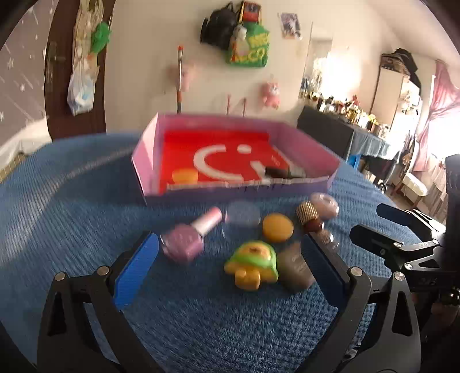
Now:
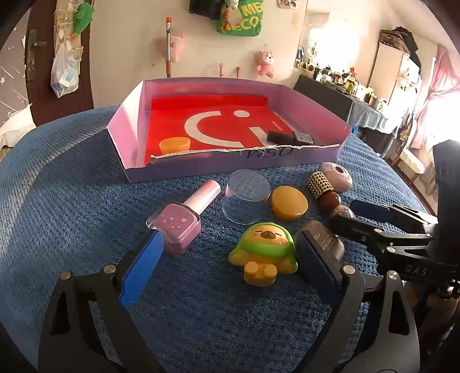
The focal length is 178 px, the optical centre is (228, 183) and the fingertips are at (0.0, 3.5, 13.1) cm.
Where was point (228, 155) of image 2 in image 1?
[228, 189]
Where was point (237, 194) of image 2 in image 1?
[234, 220]
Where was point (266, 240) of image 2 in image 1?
[253, 253]
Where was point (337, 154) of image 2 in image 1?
[327, 185]
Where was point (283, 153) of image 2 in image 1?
[275, 188]
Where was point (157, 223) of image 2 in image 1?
[169, 240]
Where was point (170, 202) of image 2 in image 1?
[180, 224]
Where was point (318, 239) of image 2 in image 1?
[298, 258]
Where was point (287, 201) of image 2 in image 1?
[276, 226]
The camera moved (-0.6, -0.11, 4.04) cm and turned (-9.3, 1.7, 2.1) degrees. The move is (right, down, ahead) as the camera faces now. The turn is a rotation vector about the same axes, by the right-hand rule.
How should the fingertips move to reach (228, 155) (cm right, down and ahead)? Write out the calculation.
Same point in image 1: (228, 189)
Lens distortion: small
With the camera's turn undone = (228, 189) rotated by (9.3, -1.7, -2.1) degrees = (222, 160)
Parallax in x = 222 − 228 = -6 px, too small to triangulate
Depth ≈ 17.1 cm
Right of the camera = (x − centre x) × depth / focal length = (228 − 228) × 17.1 / 178 = 0.0 cm
Down from the camera = (y − centre y) × depth / focal length = (155 − 183) × 17.1 / 178 = -2.7 cm
From the fingertips = (right, down, depth) − fingertips = (0.0, -2.7, 17.1) − (0.0, 3.5, 13.1) = (0.0, -6.2, 4.0) cm
Between the fingers? no
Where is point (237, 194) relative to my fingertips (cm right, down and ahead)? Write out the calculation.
Same point in image 1: (234, 220)
Lens distortion: small
With the camera's turn undone = (234, 220) rotated by (9.3, -1.7, -2.1) degrees = (229, 190)
Parallax in x = 229 − 237 = -8 px, too small to triangulate
Depth ≈ 13.8 cm
Right of the camera = (x − centre x) × depth / focal length = (237 − 228) × 13.8 / 178 = 0.7 cm
Down from the camera = (y − centre y) × depth / focal length = (194 − 183) × 13.8 / 178 = 0.9 cm
From the fingertips = (right, down, depth) − fingertips = (0.7, 0.9, 13.8) − (0.0, 3.5, 13.1) = (0.7, -2.6, 0.7) cm
Between the fingers? no
